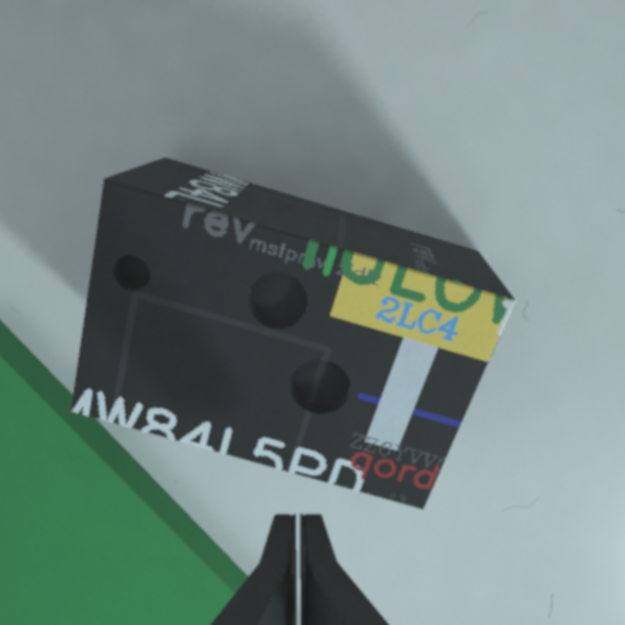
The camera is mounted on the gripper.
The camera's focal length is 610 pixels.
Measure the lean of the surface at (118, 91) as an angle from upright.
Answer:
90 degrees
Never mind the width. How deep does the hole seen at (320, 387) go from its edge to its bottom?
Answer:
5 millimetres
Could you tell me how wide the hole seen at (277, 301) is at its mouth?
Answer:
15 millimetres
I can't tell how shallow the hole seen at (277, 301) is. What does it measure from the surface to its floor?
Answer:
4 millimetres
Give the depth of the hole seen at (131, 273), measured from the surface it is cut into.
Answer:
4 millimetres
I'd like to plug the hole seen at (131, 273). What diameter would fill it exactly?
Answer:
9 millimetres
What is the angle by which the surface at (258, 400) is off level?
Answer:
0 degrees
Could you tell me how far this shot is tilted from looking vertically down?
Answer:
20 degrees
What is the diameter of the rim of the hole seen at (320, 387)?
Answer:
16 millimetres
